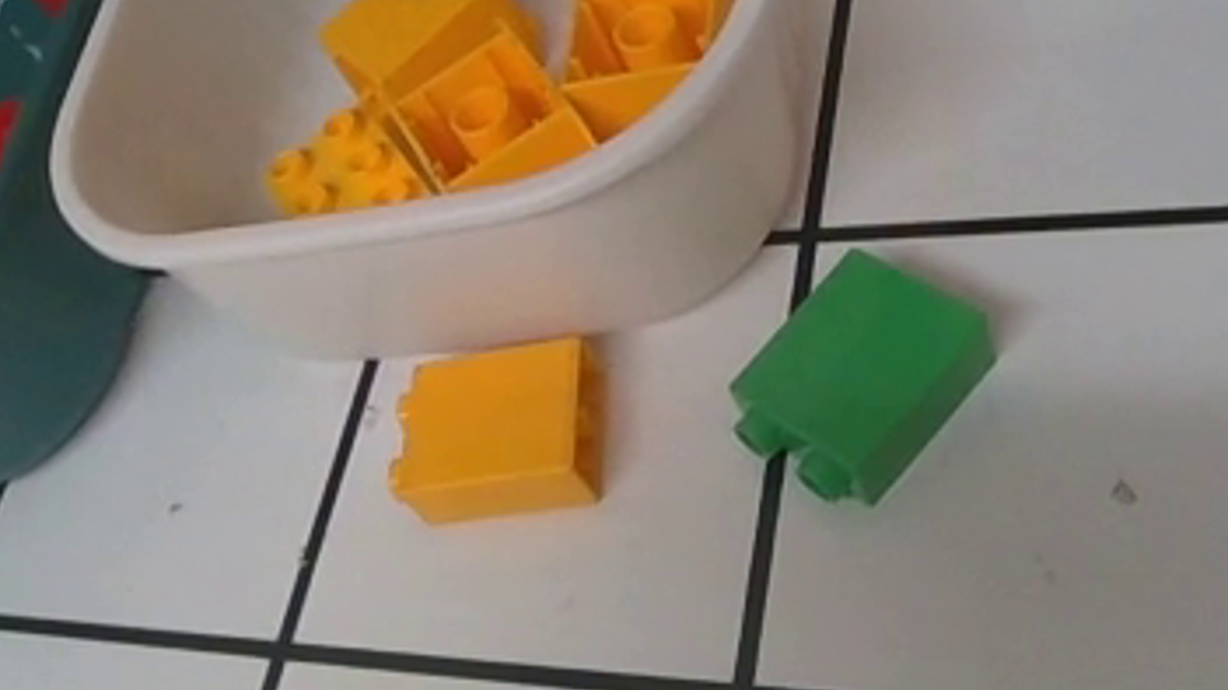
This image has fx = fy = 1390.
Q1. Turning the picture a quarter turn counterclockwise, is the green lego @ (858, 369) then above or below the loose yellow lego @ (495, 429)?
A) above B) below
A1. A) above

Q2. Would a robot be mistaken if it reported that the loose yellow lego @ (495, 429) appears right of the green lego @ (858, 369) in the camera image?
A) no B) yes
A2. B) yes

